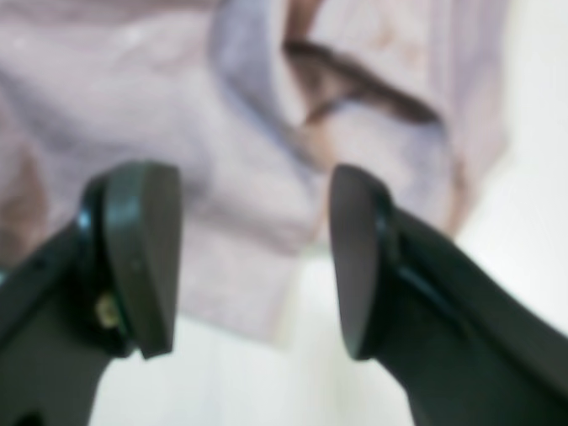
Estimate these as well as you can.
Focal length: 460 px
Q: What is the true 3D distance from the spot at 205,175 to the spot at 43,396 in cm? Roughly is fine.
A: The vector from the spot at 205,175 to the spot at 43,396 has a length of 12 centimetres.
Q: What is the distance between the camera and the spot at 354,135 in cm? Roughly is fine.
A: The spot at 354,135 lies at roughly 18 centimetres from the camera.
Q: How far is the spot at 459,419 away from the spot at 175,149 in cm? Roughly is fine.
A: A straight line from the spot at 459,419 to the spot at 175,149 would be 14 centimetres long.
